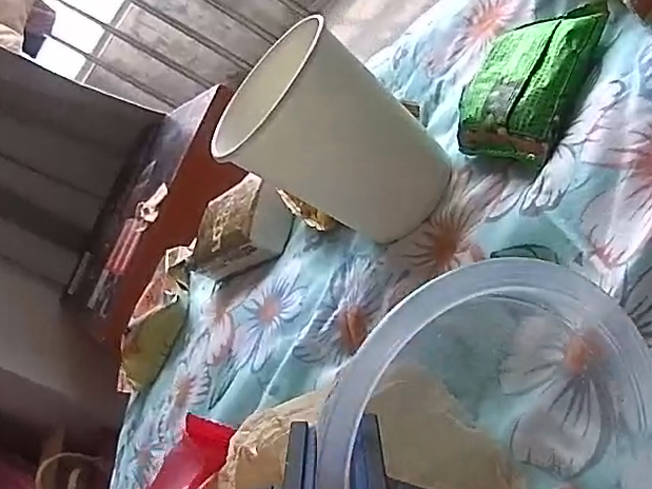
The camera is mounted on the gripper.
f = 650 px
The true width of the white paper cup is 6 centimetres.
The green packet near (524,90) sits 23 centimetres from the camera.
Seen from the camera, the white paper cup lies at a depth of 24 centimetres.
